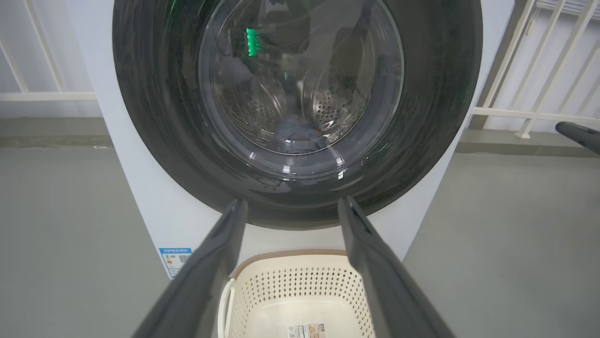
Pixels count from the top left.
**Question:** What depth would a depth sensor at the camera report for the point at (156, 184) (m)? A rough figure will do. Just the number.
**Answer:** 0.36

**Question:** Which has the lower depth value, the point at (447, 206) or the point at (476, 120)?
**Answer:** point at (447, 206)

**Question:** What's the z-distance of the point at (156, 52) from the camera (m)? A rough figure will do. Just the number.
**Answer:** 0.25

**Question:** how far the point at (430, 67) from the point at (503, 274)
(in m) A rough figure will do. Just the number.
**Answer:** 0.62

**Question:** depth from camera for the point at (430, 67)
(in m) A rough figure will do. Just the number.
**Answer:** 0.29

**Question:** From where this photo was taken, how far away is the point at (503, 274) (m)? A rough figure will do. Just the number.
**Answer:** 0.57

